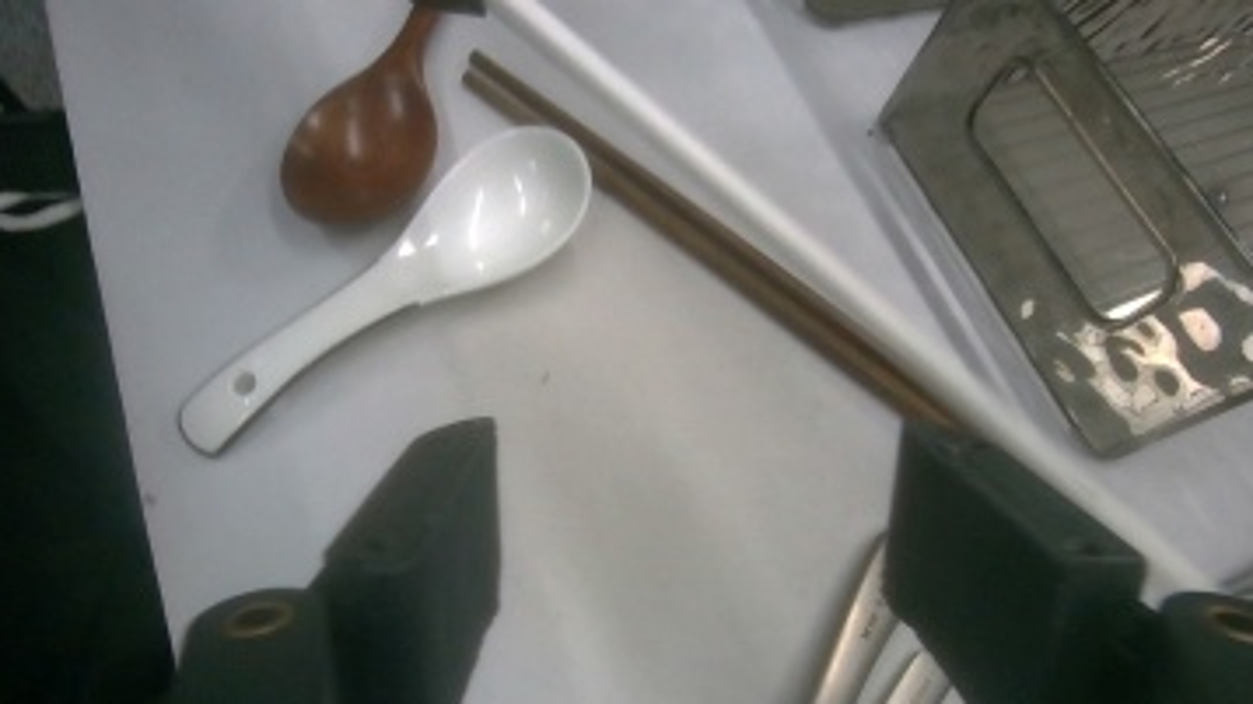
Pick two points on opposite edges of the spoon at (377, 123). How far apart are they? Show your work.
True span ≈ 3.7 cm
Opposite edges: (340, 84), (425, 173)
Span in the image = √((425 - 340)² + (173 - 84)²) = 123 px
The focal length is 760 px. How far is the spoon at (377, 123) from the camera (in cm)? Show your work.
Depth = focal length · true span / span in the image = 760 · 3.7 / 123 = 22.9 cm
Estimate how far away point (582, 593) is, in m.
0.20
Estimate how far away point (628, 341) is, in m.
0.23
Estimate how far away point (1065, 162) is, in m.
0.22
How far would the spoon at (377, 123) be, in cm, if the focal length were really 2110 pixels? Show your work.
Depth = focal length · true span / span in the image = 2110 · 3.7 / 123 = 63.5 cm
